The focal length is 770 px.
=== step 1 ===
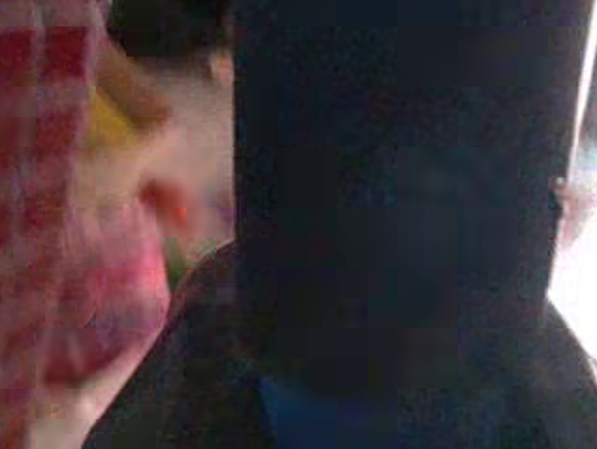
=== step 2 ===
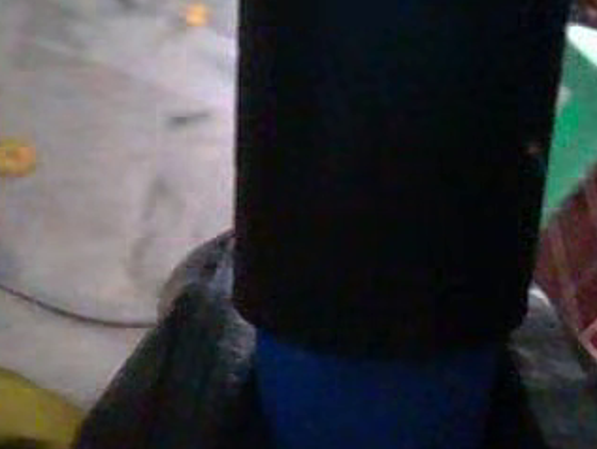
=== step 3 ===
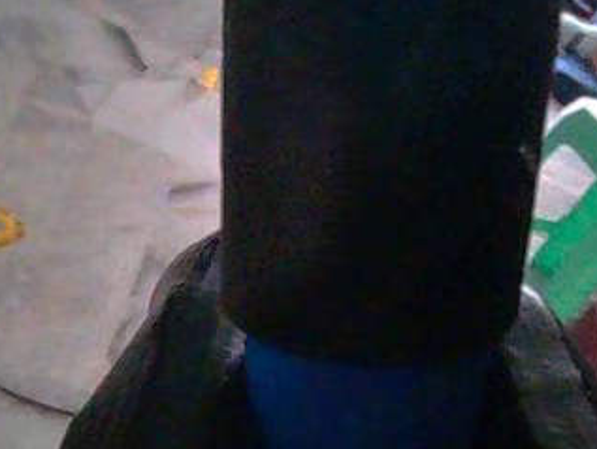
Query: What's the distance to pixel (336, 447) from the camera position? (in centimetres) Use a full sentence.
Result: Along the camera's viewing axis, pixel (336, 447) is 6.1 cm out.
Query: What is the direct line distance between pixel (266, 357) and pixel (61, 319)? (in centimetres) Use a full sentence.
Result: The vector from pixel (266, 357) to pixel (61, 319) has a length of 106.2 cm.
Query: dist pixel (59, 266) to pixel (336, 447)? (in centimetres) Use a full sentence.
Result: The segment joining pixel (59, 266) and pixel (336, 447) has a length of 113.4 cm.
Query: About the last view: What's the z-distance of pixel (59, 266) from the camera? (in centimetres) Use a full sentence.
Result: The estimated depth of pixel (59, 266) from the camera is 113.5 cm.
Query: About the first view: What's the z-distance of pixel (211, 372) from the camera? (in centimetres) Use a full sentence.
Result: Along the camera's viewing axis, pixel (211, 372) is 6.7 cm out.
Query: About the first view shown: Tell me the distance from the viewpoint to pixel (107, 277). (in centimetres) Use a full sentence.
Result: Looking through the camera, pixel (107, 277) is about 79.3 cm away.
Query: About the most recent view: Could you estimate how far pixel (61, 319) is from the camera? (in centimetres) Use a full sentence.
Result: Pixel (61, 319) has a depth from the camera of 106.4 cm.
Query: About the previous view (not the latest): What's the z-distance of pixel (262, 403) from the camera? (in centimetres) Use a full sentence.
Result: The picture puts pixel (262, 403) at a depth of 6.2 cm.
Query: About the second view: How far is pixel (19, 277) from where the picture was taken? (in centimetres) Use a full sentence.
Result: Pixel (19, 277) is at a depth of 104.8 cm.
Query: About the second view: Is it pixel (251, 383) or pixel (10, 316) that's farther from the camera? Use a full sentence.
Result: For pixel (251, 383) versus pixel (10, 316), the deeper object is pixel (10, 316).
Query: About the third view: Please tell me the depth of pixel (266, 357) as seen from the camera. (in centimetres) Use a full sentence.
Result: The camera is separated from pixel (266, 357) by 6.1 cm.
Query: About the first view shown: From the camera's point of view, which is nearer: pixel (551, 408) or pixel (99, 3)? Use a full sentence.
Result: Checking pixel (551, 408) against pixel (99, 3), the one with less depth is pixel (551, 408).
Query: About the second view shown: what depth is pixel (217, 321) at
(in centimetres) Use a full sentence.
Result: The depth of pixel (217, 321) is 6.6 cm.
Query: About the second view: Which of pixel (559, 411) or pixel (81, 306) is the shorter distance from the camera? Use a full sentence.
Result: Out of pixel (559, 411) and pixel (81, 306), closest to the camera is pixel (559, 411).
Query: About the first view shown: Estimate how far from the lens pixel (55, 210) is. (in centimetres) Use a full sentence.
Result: Pixel (55, 210) sits 46.3 cm from the camera.
